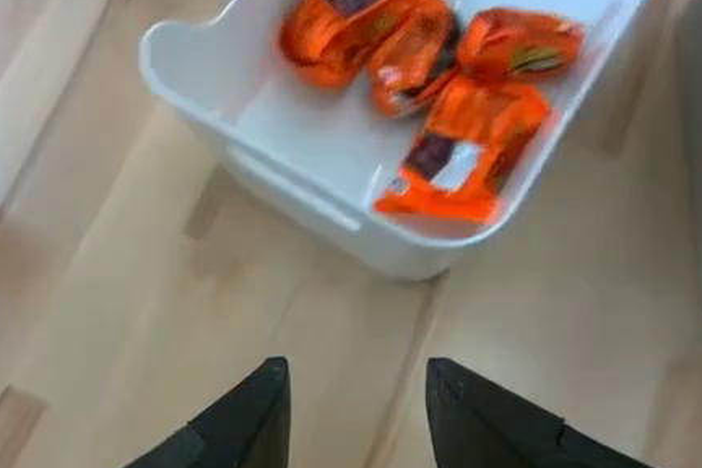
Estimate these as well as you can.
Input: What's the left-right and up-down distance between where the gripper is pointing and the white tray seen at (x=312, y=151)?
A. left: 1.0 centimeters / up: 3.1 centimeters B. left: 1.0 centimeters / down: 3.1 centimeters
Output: A. left: 1.0 centimeters / up: 3.1 centimeters
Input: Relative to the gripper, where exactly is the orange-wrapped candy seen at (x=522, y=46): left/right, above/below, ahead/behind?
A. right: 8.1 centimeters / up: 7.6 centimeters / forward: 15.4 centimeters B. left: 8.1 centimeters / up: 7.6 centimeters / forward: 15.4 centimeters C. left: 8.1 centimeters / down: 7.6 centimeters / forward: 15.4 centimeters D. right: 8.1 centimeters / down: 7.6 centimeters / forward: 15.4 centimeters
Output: A. right: 8.1 centimeters / up: 7.6 centimeters / forward: 15.4 centimeters
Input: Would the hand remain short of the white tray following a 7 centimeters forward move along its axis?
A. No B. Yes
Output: B. Yes
